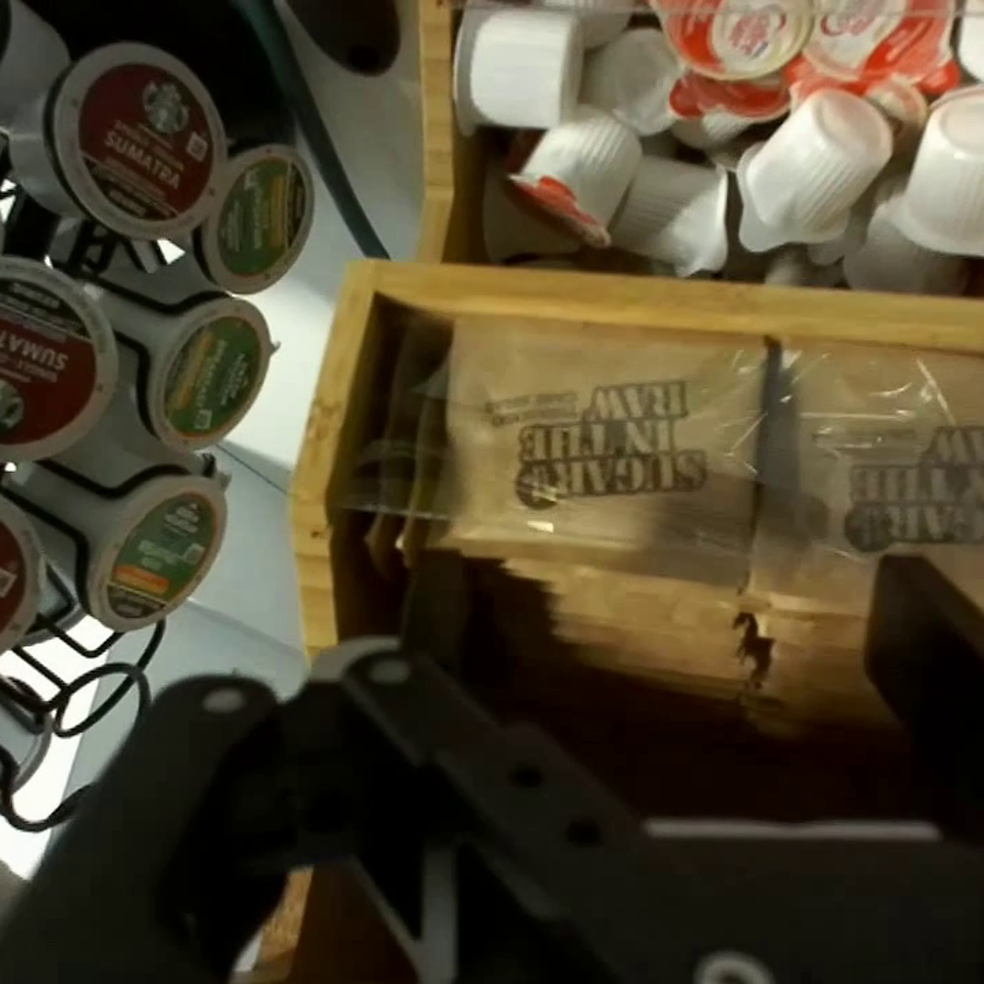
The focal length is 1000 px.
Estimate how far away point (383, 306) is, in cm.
20.1
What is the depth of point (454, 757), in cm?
9.6
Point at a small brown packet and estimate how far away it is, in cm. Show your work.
Location: (603, 425)
Edge pixels: (447, 436), (753, 464)
Span in the image = sqrt((753 - 447)^2 + (464 - 436)^2) = 307 px
True span ≈ 5.9 cm
Distance from the camera = focal length * true span / span in the image = 1000 * 5.9 / 307 = 19.2 cm
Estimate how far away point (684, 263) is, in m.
0.29
